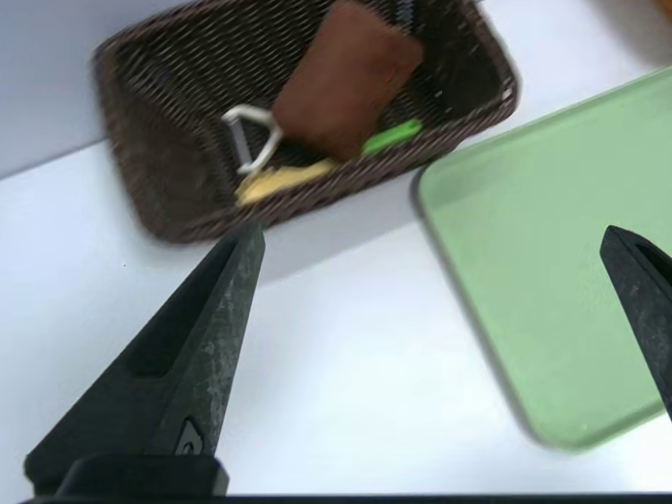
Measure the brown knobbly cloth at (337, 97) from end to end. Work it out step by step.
True span ≈ 12.1 cm
Edge pixels: (309, 147), (383, 21)
Span in the image = √((383 - 309)² + (147 - 21)²) = 146 px
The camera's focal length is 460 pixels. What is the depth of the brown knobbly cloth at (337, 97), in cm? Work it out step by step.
Depth = focal length × true span / span in the image = 460 × 12.1 / 146 = 38.1 cm
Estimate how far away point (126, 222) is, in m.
0.431
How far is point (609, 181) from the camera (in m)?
0.418
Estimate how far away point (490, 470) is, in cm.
34.4
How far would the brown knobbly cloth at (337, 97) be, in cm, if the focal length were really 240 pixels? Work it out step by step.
Depth = focal length × true span / span in the image = 240 × 12.1 / 146 = 19.9 cm
